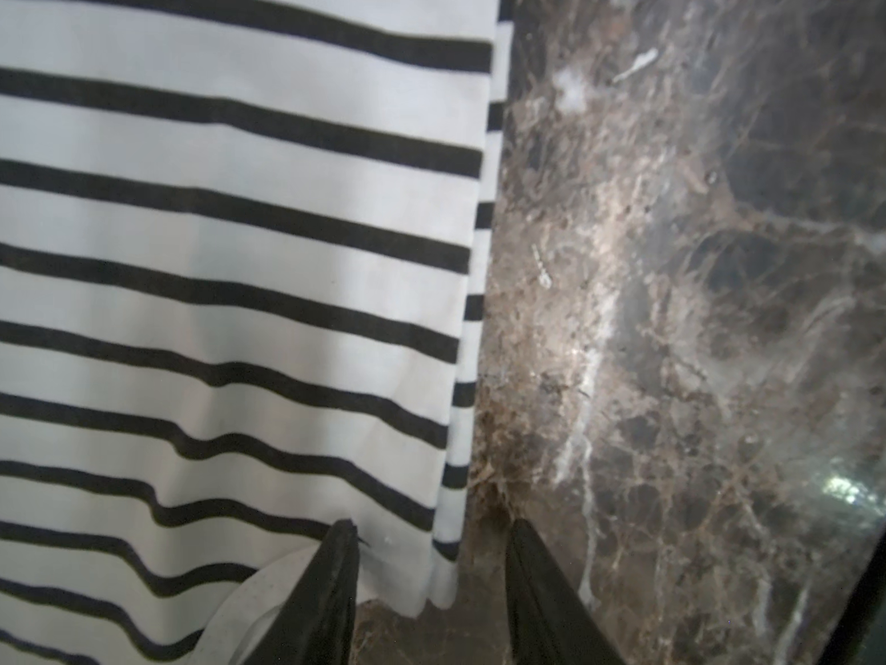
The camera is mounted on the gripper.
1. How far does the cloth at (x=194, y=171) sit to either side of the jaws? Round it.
left 2 in
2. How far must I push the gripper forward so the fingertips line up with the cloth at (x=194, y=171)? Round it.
around 1 in
